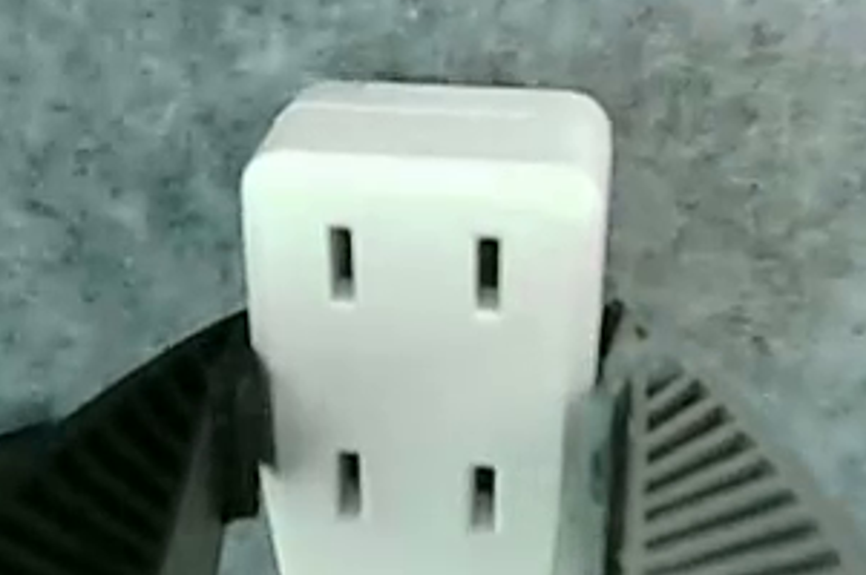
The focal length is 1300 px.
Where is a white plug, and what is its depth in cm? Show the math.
Location: (427, 222)
Edge pixels: (264, 361), (595, 375)
Size in pixels = sqrt((595 - 264)^2 + (375 - 361)^2) = 331 px
True size ≈ 2.9 cm
Distance from the camera = focal length * true size / size in pixels = 1300 * 2.9 / 331 = 11.4 cm
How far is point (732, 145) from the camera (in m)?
0.121
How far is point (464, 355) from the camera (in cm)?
11.2
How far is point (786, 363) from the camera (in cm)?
13.5
